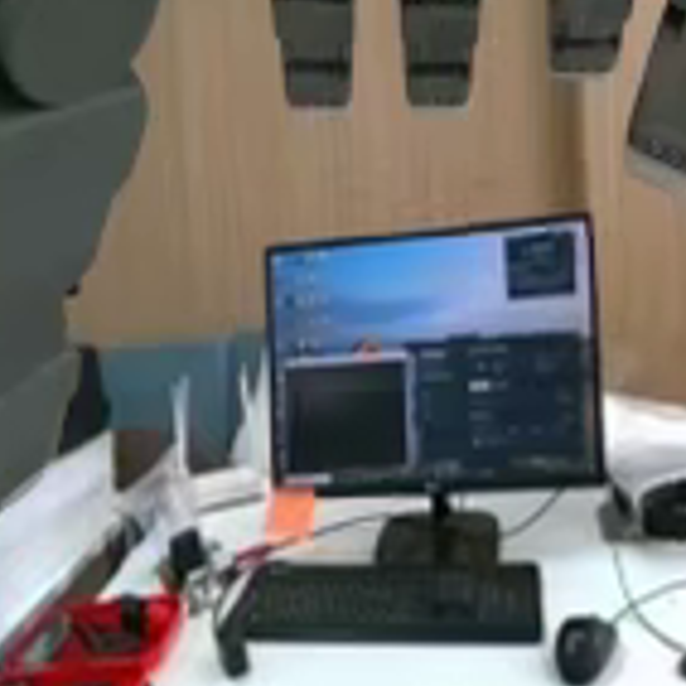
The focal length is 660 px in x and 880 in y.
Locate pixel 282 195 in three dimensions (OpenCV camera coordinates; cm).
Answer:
(-24.6, -46.2, 276.5)

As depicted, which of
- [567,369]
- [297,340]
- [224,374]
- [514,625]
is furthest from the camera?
[224,374]

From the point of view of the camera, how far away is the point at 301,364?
3.709 ft

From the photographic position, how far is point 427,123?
2673 millimetres

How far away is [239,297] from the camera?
281.7cm

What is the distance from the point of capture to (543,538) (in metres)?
1.086

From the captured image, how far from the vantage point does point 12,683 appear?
876mm

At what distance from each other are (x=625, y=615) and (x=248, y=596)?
539mm

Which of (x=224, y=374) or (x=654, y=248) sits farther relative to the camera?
(x=224, y=374)

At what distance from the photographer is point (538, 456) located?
3.371 feet

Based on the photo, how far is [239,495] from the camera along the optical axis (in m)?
1.434

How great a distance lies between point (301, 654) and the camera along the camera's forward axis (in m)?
0.894

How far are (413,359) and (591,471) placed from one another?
1.017 feet

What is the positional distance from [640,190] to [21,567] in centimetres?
219.0

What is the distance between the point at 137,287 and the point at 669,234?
2.152 m

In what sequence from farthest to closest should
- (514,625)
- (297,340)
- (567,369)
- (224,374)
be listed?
(224,374) → (297,340) → (567,369) → (514,625)

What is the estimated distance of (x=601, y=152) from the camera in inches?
94.36

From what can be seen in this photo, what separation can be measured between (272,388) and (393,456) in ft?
0.735

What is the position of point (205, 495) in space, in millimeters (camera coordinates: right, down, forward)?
(-287, 240, 1431)

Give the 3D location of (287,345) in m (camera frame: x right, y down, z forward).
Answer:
(-0.092, 0.002, 1.138)

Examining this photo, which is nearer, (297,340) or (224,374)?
(297,340)

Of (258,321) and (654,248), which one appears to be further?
(258,321)

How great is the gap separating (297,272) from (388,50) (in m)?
1.753
